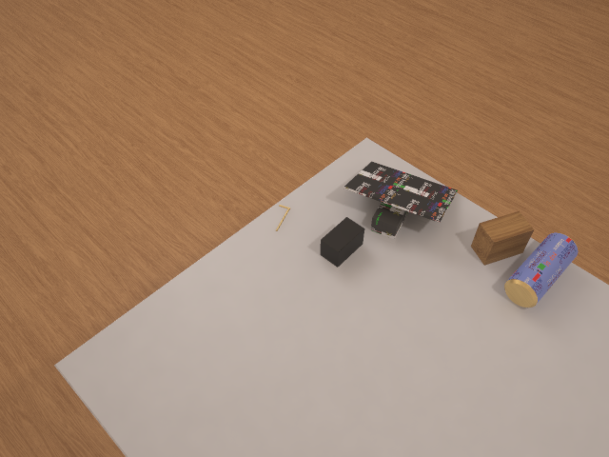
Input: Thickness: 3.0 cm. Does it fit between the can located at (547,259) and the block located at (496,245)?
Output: No.
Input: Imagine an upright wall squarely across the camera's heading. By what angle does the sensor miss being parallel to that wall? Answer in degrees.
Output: 50°.
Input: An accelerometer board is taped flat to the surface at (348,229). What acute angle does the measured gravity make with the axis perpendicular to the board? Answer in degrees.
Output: 0°.
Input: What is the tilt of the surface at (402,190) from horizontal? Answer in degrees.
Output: 22°.
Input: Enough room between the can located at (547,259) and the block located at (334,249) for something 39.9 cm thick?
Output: No.
